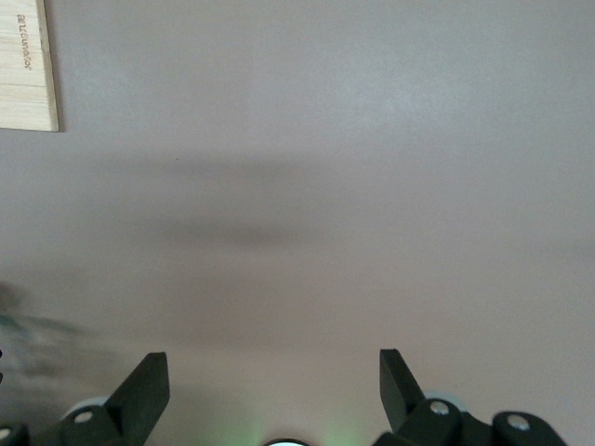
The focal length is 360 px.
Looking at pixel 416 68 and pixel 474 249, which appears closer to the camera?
pixel 416 68

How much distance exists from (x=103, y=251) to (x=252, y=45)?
0.41 m

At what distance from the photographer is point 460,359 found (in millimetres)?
613

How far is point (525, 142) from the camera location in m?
0.51

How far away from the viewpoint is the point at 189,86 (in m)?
0.53

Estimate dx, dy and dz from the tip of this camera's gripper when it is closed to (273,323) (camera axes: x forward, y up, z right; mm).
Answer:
(457, -112, -34)

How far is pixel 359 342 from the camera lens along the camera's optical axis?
2.028 ft

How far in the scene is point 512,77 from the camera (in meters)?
0.49

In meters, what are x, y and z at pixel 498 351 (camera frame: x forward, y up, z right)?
(0.604, -0.216, 0.337)

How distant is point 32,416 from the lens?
716 mm

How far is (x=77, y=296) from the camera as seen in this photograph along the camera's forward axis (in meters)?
0.63

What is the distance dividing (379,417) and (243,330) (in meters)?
0.30

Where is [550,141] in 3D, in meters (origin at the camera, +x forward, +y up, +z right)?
(0.510, 0.119, 0.359)

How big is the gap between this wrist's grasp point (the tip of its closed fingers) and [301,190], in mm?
407

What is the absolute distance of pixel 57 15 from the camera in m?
0.51

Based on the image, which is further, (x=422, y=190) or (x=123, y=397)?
(x=422, y=190)

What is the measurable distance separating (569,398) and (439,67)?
1.969 ft

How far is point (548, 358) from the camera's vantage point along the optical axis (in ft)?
1.97

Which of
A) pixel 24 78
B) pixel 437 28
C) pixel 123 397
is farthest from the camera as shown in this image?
pixel 24 78

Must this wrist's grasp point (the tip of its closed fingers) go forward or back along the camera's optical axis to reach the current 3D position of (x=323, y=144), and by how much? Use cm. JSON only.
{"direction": "forward", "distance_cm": 37.0}

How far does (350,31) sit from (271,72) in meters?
0.12

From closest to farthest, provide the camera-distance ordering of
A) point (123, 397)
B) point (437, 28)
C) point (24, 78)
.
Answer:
point (123, 397)
point (437, 28)
point (24, 78)

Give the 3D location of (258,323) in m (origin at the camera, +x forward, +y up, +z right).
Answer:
(0.622, -0.172, -0.071)

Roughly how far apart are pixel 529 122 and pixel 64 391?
3.061 feet

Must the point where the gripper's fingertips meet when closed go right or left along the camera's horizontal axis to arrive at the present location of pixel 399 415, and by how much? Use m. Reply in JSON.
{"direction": "right", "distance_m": 0.045}

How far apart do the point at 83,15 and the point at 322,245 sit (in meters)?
0.48
